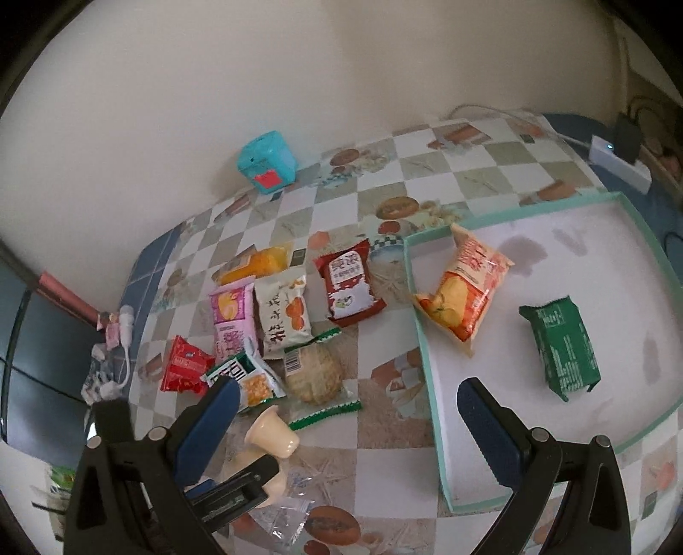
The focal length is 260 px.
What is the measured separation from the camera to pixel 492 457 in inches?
2.71

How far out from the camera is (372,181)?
0.338 metres

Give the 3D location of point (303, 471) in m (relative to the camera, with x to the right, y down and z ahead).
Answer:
(-0.038, 0.151, 0.195)

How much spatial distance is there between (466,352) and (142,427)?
46.9cm

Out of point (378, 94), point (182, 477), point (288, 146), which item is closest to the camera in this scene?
point (182, 477)

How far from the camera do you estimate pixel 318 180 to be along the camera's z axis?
394mm

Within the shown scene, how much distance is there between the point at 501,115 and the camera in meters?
0.303

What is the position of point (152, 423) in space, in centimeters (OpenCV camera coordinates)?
(-30.0, 18.9, 29.1)

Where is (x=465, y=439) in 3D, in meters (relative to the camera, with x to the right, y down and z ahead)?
(0.089, 0.103, 0.162)

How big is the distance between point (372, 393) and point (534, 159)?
362 millimetres

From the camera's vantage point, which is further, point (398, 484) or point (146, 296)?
point (146, 296)

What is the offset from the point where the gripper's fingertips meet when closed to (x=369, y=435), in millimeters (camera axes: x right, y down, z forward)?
(18, 73, 64)

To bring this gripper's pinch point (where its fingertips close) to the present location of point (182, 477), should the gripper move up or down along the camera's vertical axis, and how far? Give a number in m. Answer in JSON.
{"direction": "down", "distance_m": 0.017}

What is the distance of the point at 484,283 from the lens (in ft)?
0.597

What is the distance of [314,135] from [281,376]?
401mm

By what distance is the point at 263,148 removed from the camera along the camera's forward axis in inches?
13.99

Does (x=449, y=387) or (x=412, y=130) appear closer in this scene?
(x=449, y=387)

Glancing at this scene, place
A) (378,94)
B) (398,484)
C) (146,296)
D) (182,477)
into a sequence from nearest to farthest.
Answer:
(182,477)
(398,484)
(378,94)
(146,296)

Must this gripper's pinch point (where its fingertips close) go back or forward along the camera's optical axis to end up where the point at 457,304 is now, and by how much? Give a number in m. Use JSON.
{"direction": "forward", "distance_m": 0.049}

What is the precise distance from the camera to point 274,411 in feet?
0.684

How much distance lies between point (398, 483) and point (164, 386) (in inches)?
10.88

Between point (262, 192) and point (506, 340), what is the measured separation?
17.37 inches

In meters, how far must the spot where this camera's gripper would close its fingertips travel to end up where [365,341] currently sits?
0.107

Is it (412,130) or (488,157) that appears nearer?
(488,157)

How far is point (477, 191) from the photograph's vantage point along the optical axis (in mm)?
264

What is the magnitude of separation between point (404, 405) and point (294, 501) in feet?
0.442

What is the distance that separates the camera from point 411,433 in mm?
182
